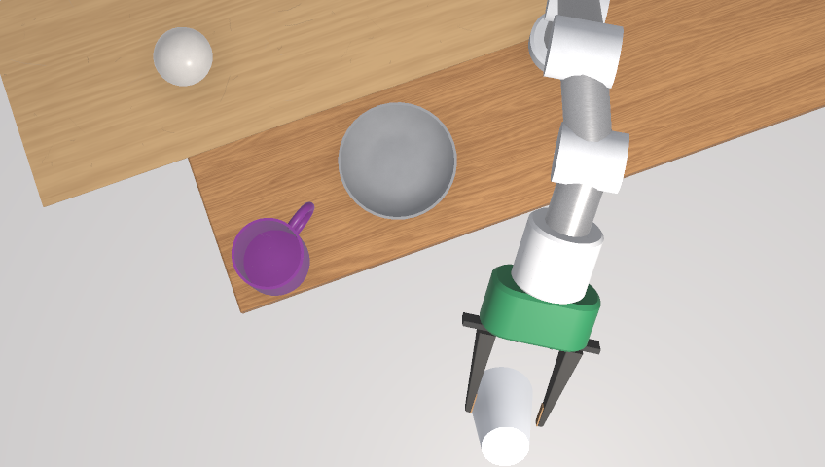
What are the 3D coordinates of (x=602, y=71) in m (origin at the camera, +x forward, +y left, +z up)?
(1.199, -0.164, 0.139)

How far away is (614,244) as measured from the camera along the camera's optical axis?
219.9 centimetres

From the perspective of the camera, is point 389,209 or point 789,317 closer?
point 389,209

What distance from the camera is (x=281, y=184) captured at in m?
1.601

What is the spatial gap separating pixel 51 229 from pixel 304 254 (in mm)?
822

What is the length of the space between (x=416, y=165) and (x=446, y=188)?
0.053 metres

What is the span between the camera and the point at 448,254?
2.198m

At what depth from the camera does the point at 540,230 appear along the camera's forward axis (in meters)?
1.253

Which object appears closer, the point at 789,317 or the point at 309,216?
the point at 309,216

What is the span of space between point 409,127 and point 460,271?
62.8 centimetres

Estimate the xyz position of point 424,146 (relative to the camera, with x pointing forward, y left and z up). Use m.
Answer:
(1.600, -0.014, 0.100)

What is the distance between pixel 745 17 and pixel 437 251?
0.730m

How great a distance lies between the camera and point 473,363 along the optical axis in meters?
1.336

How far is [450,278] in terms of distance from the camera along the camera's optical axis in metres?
2.194

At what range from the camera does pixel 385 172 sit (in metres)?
1.598

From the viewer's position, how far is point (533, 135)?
5.271ft
